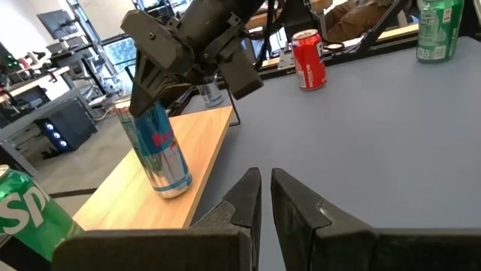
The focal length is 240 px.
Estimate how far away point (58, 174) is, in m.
2.505
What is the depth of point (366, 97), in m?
0.479
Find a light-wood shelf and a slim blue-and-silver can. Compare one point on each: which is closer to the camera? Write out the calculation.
Light-wood shelf: at (199, 162), depth ≈ 37.9 cm
Slim blue-and-silver can: at (160, 150), depth ≈ 29.6 cm
Compare the depths: 29.6 < 37.9
Closer: slim blue-and-silver can
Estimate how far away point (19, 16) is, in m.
3.233
